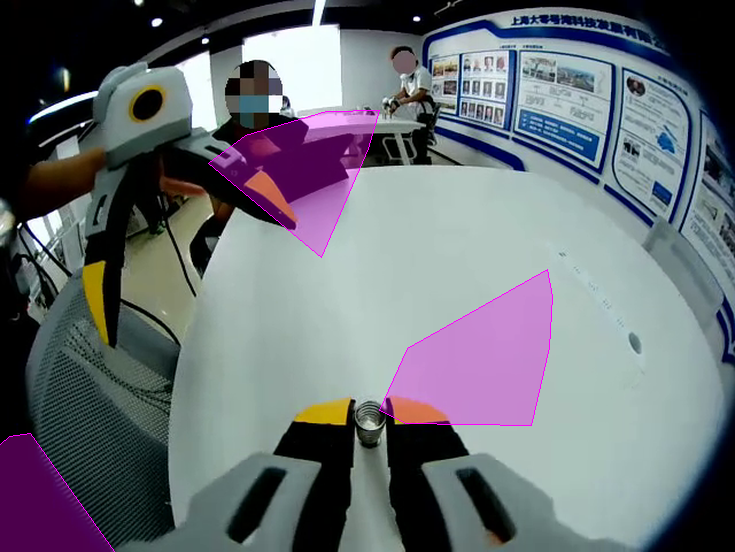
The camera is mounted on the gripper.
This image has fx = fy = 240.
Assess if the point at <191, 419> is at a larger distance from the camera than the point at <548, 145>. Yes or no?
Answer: no
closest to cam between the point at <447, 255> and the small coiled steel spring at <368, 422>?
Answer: The nearer one is the small coiled steel spring at <368, 422>.
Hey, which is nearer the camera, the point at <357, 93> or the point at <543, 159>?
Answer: The point at <543, 159> is closest.
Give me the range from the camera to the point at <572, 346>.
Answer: 0.206 metres, roughly.
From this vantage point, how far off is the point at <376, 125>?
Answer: Looks like 1.675 metres.
